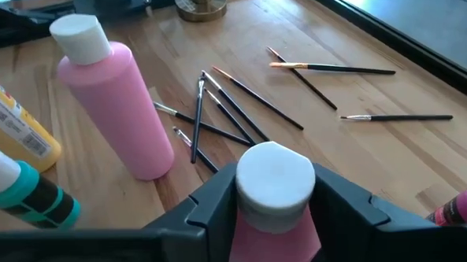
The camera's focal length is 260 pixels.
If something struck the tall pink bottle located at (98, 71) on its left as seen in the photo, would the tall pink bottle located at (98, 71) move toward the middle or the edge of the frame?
the middle
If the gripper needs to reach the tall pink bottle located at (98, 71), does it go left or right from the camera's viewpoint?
left
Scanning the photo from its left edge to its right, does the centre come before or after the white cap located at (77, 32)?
after
